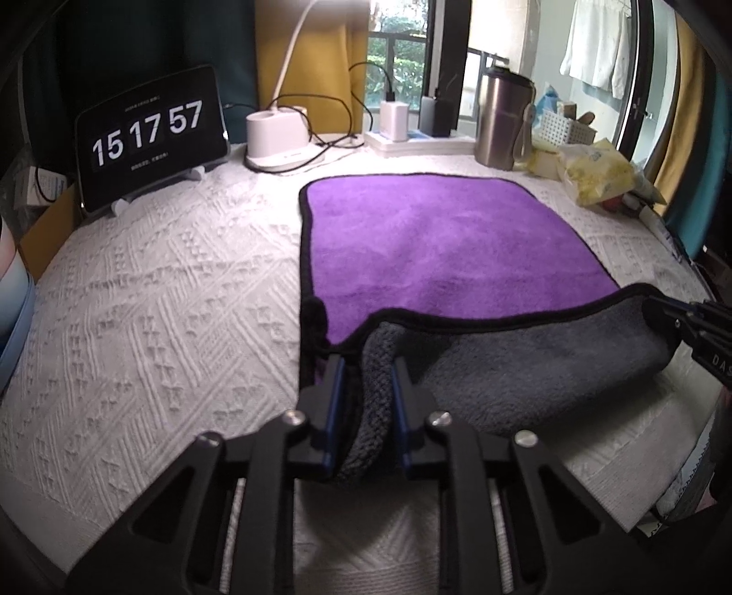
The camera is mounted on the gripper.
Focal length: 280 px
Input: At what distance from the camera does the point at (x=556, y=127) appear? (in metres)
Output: 0.378
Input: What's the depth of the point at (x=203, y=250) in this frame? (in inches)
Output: 8.4
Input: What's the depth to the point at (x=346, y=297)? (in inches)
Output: 6.9
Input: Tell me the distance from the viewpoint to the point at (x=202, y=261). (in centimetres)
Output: 20.3
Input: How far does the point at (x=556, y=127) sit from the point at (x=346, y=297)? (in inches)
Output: 21.7
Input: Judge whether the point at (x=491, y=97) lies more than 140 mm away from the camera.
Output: Yes.
